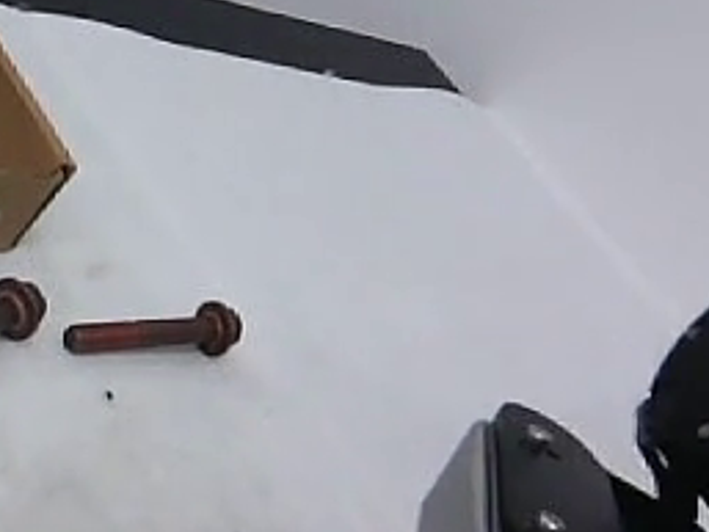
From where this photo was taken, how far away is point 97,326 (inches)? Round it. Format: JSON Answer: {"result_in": 18}
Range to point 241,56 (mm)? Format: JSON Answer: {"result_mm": 714}
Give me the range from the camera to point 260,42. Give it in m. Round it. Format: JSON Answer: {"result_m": 0.74}
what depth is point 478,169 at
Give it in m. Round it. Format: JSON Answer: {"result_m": 0.81}
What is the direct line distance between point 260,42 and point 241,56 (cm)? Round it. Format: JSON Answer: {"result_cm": 3}
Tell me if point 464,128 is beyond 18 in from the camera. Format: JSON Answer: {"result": true}
